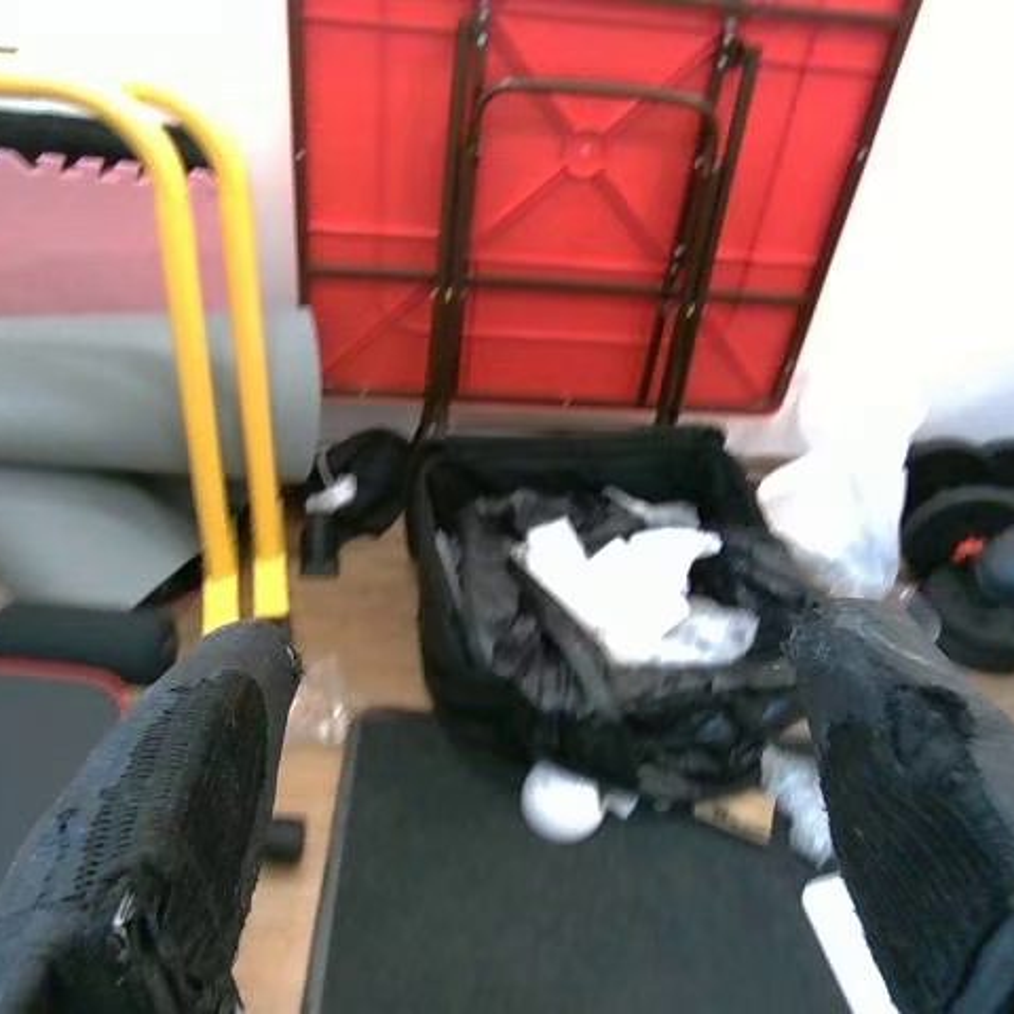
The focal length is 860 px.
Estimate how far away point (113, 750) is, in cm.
7.5
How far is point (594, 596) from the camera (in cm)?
114.7
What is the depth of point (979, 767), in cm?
7.0
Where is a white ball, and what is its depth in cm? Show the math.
Location: (562, 797)
Edge pixels: (522, 790), (600, 823)
Span in pixels = sqrt((600 - 522)^2 + (823 - 790)^2) = 85 px
Real span ≈ 10.2 cm
Distance from the camera = focal length * real span / span in pixels = 860 * 10.2 / 85 = 103.2 cm
